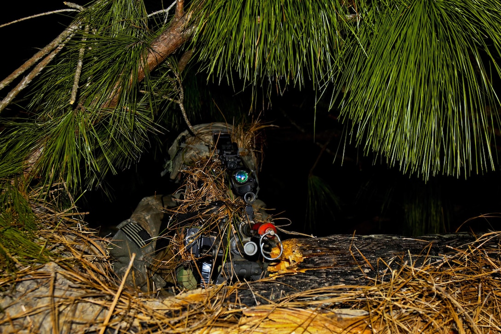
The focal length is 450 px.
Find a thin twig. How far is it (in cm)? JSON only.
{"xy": [78, 69], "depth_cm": 99.8}
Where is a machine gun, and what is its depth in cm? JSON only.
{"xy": [232, 236], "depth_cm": 118.5}
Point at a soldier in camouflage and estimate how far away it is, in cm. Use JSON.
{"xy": [199, 217], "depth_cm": 124.9}
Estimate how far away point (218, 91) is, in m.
1.687
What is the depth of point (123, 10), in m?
1.109
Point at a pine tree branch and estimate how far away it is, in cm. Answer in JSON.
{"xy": [159, 51], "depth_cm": 110.4}
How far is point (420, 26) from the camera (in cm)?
94.2
